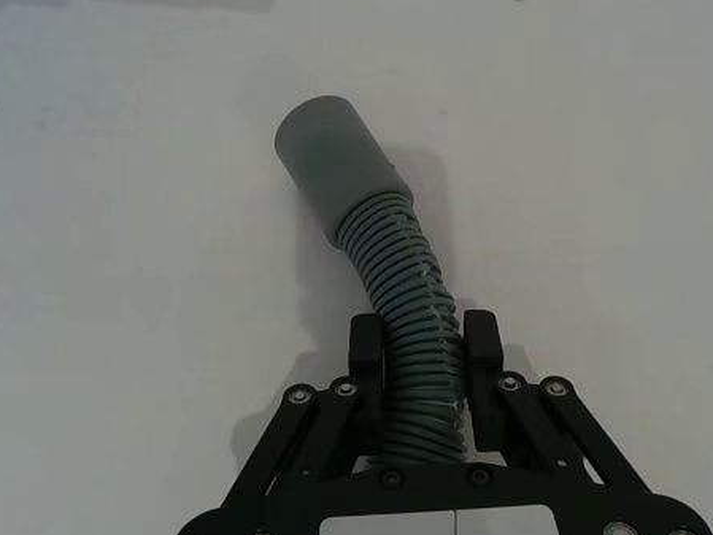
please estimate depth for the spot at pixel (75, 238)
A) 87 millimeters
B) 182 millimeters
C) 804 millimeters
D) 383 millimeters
B) 182 millimeters
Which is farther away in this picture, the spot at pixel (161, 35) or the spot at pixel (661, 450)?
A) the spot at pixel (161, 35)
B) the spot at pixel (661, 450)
A) the spot at pixel (161, 35)
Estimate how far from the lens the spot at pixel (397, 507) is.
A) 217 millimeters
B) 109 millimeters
B) 109 millimeters
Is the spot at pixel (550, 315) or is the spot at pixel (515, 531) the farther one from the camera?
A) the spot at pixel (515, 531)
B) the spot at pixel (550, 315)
B) the spot at pixel (550, 315)
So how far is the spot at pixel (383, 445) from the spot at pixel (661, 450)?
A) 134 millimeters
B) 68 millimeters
B) 68 millimeters
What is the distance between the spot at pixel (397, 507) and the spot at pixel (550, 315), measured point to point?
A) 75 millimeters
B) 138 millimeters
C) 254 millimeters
A) 75 millimeters
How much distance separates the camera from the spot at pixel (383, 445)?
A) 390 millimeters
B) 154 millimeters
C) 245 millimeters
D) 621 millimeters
B) 154 millimeters
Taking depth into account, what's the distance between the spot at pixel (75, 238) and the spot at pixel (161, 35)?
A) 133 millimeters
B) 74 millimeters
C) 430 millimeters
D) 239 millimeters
B) 74 millimeters
